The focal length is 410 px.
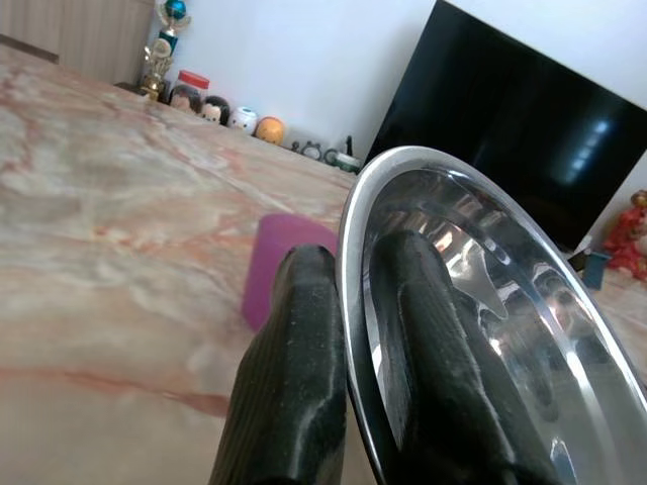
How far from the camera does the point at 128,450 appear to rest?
20.3cm

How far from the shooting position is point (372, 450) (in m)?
0.06

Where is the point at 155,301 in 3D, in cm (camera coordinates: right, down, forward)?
(-12.8, 4.7, 30.5)

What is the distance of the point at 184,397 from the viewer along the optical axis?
24.2 centimetres

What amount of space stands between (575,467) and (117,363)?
0.24 meters

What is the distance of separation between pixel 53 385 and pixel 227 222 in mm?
271

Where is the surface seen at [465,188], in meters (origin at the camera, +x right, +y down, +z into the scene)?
(0.053, -0.020, 0.156)

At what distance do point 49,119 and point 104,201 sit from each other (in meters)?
0.23

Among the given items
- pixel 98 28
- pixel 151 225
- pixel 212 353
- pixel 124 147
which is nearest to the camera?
pixel 212 353

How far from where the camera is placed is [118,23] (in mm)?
1089

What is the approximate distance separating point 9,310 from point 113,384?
8.4cm

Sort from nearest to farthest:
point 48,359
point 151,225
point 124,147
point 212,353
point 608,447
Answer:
point 608,447
point 48,359
point 212,353
point 151,225
point 124,147

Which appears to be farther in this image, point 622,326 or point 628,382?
point 622,326

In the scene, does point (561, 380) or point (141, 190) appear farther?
point (141, 190)

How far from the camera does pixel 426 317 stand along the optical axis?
6.6 centimetres

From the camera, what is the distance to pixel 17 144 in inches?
17.20

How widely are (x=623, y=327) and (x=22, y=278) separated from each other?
842 mm

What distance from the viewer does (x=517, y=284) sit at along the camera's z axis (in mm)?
175

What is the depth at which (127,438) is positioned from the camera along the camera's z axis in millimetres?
208

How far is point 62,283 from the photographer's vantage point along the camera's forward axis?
28.3cm

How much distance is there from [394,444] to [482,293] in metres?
0.12

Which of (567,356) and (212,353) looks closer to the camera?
(567,356)

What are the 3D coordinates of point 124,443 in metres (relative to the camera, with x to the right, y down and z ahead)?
(-0.102, 0.104, 0.205)
